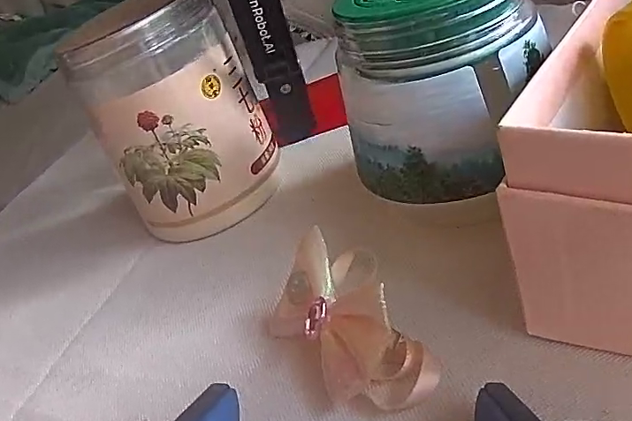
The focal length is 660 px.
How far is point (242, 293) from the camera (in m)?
0.24
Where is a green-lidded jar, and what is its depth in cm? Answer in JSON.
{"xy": [435, 85], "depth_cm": 19.9}
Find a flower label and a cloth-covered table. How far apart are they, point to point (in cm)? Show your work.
Flower label: pixel (174, 120), depth ≈ 25.5 cm
Cloth-covered table: pixel (64, 319), depth ≈ 27.4 cm
Difference in the image plane ≈ 10.1 cm
Depth difference = 27.4 - 25.5 = 1.9 cm
Total distance = sqrt(difference in the image plane^2 + depth difference^2) = sqrt(10.1^2 + 1.9^2) = 10.3 cm
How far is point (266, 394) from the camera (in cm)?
19.9
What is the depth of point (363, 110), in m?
0.22
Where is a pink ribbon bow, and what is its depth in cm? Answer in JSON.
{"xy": [351, 333], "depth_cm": 18.7}
